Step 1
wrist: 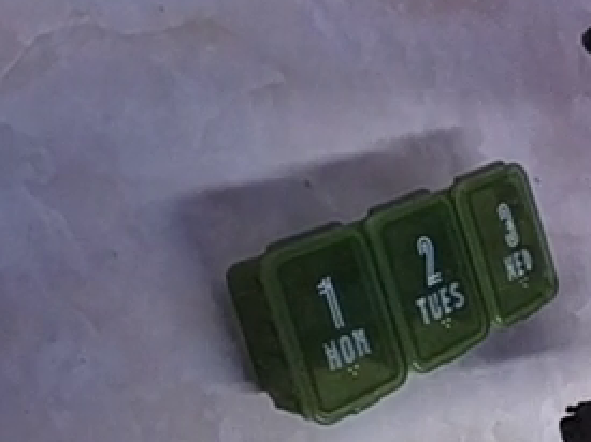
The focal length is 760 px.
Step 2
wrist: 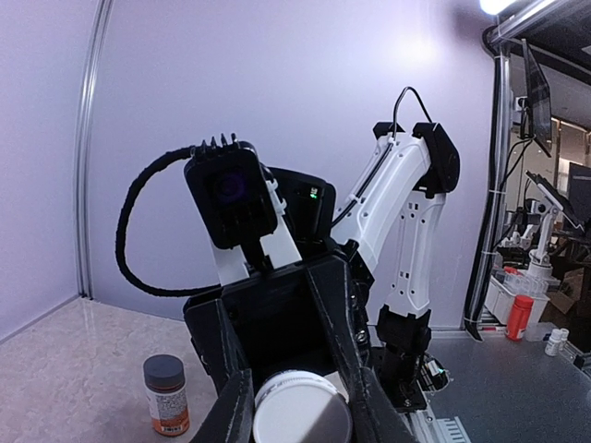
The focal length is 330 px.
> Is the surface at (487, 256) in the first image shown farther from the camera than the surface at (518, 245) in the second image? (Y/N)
N.
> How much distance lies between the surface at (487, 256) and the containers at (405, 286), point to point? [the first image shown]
1.1 in.
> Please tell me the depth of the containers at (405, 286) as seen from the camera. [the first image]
7.0 in.
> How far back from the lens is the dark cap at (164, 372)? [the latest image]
13.4 in.
